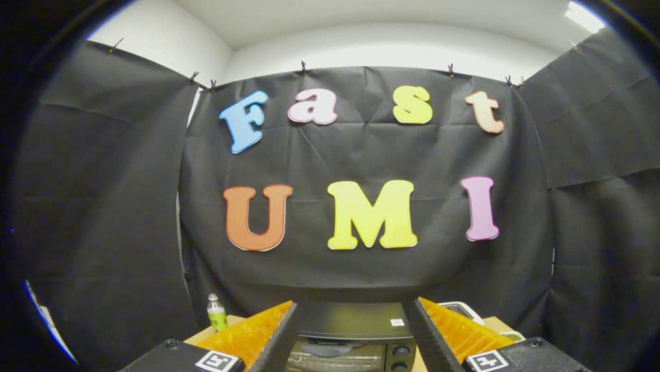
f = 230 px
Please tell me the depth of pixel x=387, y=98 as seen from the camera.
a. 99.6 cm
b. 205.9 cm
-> a
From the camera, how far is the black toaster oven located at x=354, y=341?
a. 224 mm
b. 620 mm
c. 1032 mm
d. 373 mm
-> d
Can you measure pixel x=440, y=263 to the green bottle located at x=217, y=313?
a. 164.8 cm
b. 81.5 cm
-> b
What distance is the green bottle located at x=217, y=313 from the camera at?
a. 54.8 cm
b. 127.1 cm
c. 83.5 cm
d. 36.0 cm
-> a
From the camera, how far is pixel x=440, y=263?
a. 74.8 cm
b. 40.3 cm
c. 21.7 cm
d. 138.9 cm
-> a
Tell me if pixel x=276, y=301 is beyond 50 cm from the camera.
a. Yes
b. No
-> a
